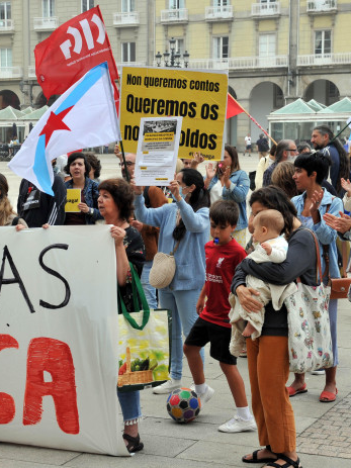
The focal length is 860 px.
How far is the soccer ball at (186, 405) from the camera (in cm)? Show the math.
Endpoints: (183, 387), (183, 423)
True size ≈ 22.4 cm
Size in pixels = 423 - 387 = 36 px
Distance = focal length × true size / size in pixels = 860 × 22.4 / 36 = 535.1 cm
